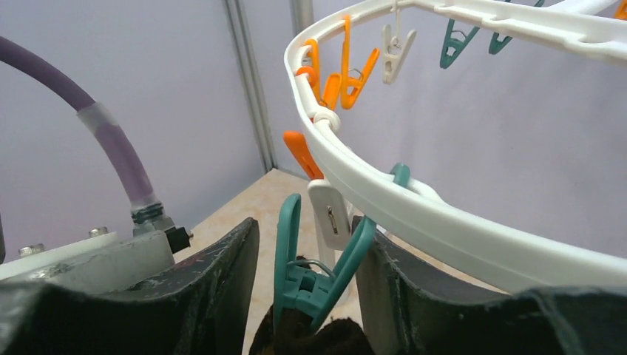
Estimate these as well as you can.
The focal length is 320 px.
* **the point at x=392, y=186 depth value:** 9.4 centimetres
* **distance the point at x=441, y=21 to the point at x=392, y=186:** 44.4 centimetres
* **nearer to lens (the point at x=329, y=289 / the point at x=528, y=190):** the point at x=329, y=289
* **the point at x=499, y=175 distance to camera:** 51.0 centimetres
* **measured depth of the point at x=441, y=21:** 44.4 centimetres
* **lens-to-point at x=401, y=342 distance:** 7.0 centimetres
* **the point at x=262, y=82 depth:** 73.7 centimetres
